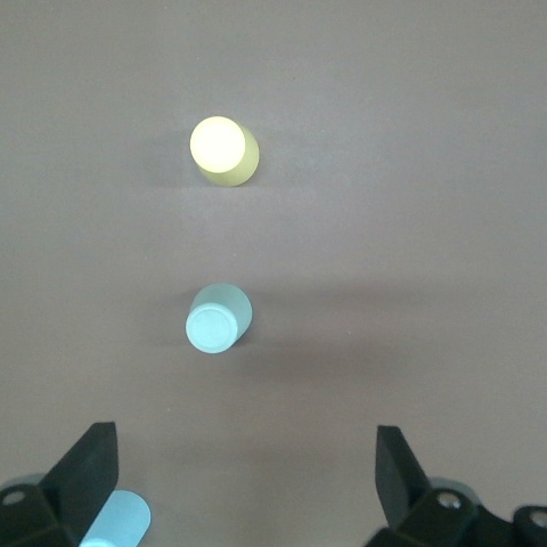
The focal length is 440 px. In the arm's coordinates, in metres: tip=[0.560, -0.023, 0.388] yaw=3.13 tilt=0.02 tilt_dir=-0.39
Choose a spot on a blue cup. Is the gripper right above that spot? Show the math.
Blue cup: pixel (220, 318)
Where the gripper would land: (274, 289)
Offset right in the image ~ -0.056 m
Offset up in the image ~ -0.020 m
Image right, in the arm's axes = (cos(yaw), sin(yaw)) = (cos(3.13), sin(3.13)) = (-1.000, 0.012)
Image up, in the arm's axes = (-sin(yaw), cos(yaw)) = (-0.012, -1.000)
Move = offset right * image right + offset up * image up = -0.056 * (-1.000, 0.012) + (-0.020) * (-0.012, -1.000) = (0.056, 0.019) m
New position = tip + move = (0.560, -0.023) + (0.056, 0.019) = (0.616, -0.004) m
Length of the move = sqrt(0.056**2 + 0.019**2) = 0.059 m
Lined up (within 0.02 m)? 0.059 >= 0.02, so no
